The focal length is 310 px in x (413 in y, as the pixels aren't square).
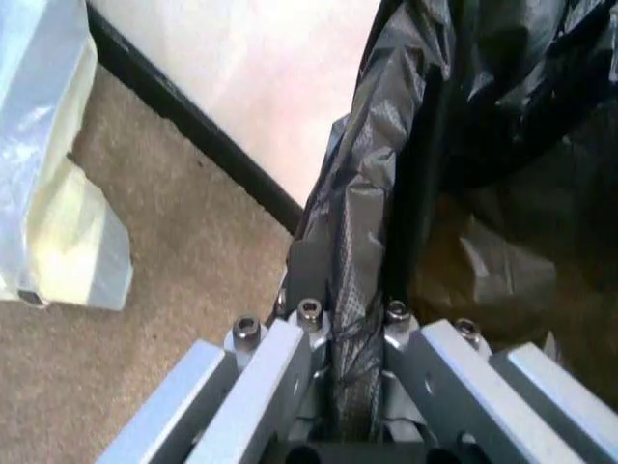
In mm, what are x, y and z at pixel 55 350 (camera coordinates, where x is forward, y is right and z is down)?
(308, -248, 85)

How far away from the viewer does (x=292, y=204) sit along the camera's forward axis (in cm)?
51.3

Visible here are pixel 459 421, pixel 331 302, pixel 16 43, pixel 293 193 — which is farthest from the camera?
pixel 293 193

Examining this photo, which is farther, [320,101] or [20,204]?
[320,101]

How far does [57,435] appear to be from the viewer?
0.298m

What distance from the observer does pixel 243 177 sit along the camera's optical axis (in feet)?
1.599

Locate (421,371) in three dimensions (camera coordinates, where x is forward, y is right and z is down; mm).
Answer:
(82, 30, 27)

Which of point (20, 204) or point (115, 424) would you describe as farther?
point (115, 424)

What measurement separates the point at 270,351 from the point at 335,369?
22mm

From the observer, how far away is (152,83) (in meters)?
0.409

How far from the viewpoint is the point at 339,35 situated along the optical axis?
32.0 cm

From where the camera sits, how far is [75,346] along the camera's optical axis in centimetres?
32.0

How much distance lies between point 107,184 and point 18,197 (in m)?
0.114

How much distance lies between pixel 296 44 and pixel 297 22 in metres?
0.019

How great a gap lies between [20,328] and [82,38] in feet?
0.693

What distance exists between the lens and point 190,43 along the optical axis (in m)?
0.364

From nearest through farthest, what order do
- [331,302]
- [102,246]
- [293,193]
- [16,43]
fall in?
[331,302], [16,43], [102,246], [293,193]

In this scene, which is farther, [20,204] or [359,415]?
[20,204]

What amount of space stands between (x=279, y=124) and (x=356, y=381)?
0.360 metres

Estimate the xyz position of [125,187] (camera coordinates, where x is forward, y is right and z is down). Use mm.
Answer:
(385, -224, -45)

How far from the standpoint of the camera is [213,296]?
43.2 centimetres

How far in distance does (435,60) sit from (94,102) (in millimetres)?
418

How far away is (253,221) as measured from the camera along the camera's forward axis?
500mm
